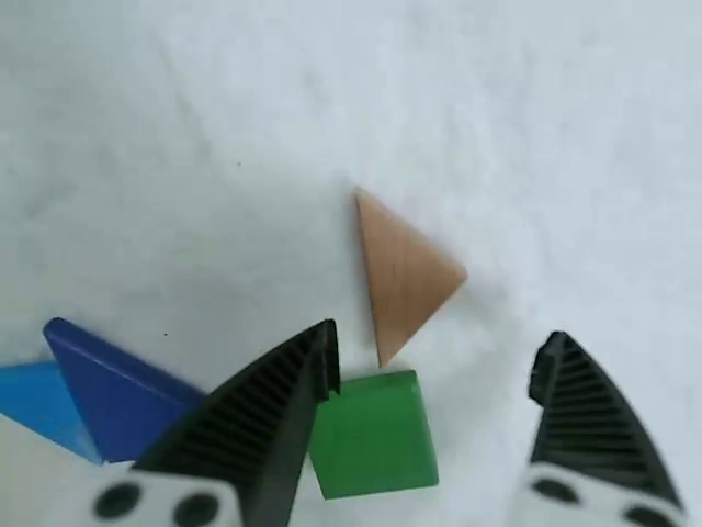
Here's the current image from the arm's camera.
Camera-to-dark blue triangle at 115,401 range?
Close to 13.8 centimeters.
What is the depth value of the tan triangle at 405,276?
12.4 centimeters or so.
22 centimeters: is the green square at 373,434 farther than that from the camera? (yes/no)
no
For this image, is the camera closer to pixel 595,471 or not, when compared with pixel 561,310? (yes/no)
yes
6.2 centimeters — is pixel 43,338 closer than that to the camera? (yes/no)
no
Please tell me the depth of pixel 416,482 as seen from the camera.
That's 14.5 centimeters.
